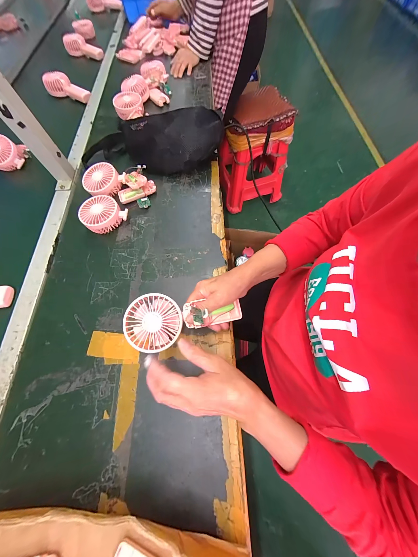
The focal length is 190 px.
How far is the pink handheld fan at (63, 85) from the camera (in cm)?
66.5
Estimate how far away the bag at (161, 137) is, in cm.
50.2
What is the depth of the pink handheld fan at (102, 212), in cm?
45.9
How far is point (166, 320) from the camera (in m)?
0.279
